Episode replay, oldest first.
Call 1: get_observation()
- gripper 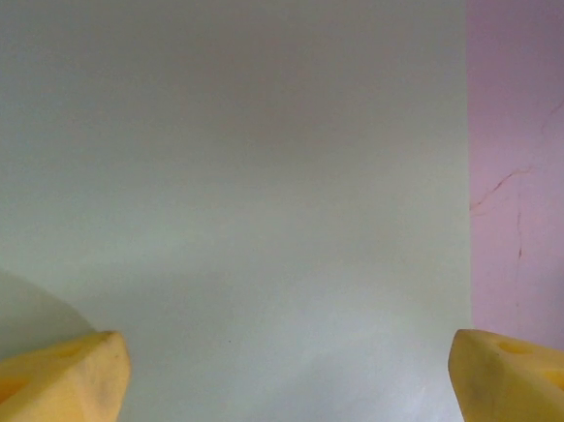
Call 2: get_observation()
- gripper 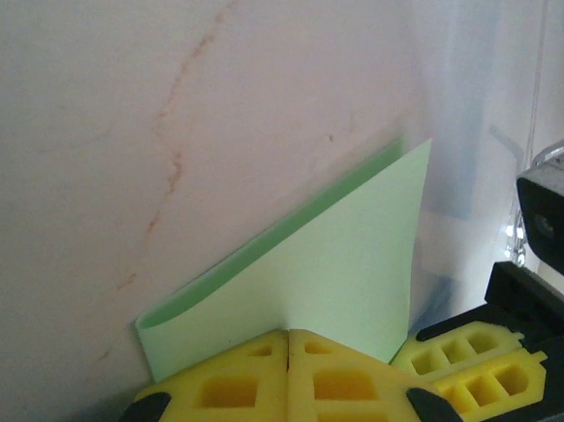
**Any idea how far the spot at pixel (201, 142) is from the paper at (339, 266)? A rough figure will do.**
about 60mm

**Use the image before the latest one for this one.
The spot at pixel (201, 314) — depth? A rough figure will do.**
about 102mm

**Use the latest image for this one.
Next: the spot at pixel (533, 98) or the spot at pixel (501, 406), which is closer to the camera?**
the spot at pixel (501, 406)

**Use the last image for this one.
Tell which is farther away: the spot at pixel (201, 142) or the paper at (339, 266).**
the paper at (339, 266)

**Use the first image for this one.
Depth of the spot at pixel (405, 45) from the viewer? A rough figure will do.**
about 115mm

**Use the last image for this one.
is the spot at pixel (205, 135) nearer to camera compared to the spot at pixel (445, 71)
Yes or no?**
yes

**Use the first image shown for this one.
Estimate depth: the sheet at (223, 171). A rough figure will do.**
about 98mm

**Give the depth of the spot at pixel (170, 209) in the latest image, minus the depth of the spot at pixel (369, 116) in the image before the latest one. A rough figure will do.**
-52mm

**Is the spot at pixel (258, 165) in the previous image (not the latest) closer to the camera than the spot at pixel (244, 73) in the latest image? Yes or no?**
no

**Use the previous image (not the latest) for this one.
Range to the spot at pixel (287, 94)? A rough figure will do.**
about 102mm

